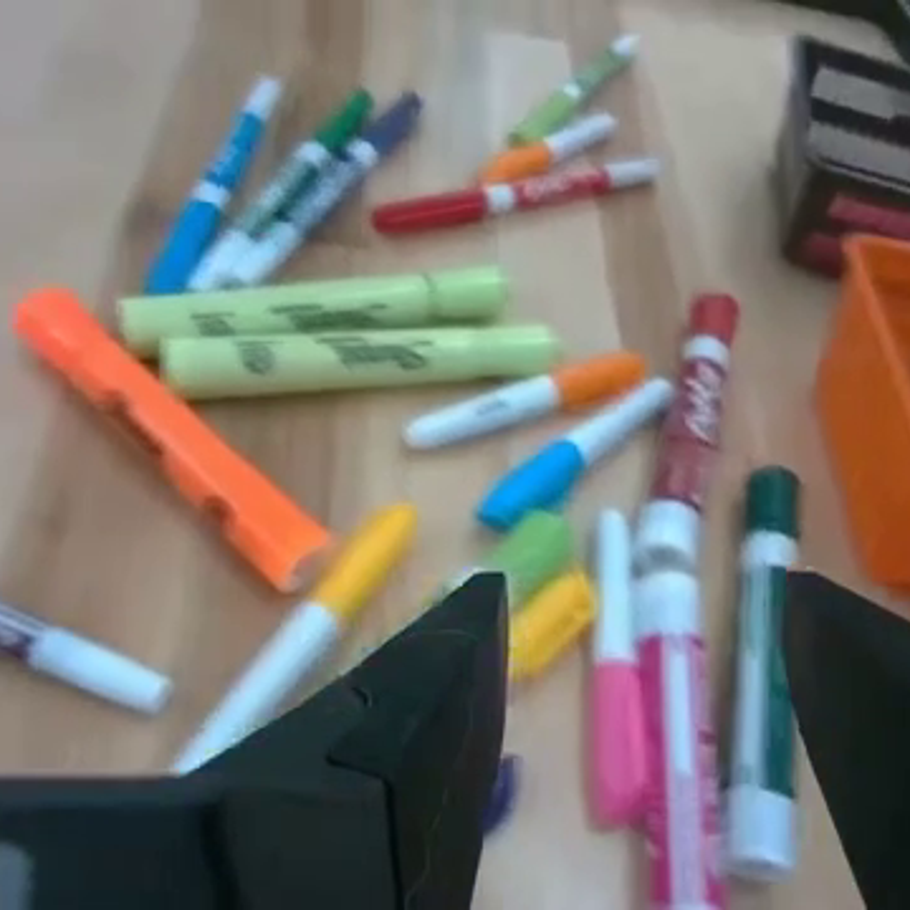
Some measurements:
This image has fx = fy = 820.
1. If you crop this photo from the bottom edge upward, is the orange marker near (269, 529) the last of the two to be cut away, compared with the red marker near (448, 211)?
No.
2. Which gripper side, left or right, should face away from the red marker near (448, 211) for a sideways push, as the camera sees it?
Right.
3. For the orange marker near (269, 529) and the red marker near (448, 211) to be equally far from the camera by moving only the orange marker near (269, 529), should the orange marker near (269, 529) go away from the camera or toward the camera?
Away from the camera.
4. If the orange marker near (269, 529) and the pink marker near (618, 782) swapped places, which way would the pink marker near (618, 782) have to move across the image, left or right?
Left.
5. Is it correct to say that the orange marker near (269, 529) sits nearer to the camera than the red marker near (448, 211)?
Yes.
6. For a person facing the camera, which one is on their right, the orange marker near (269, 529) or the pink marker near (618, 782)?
The orange marker.
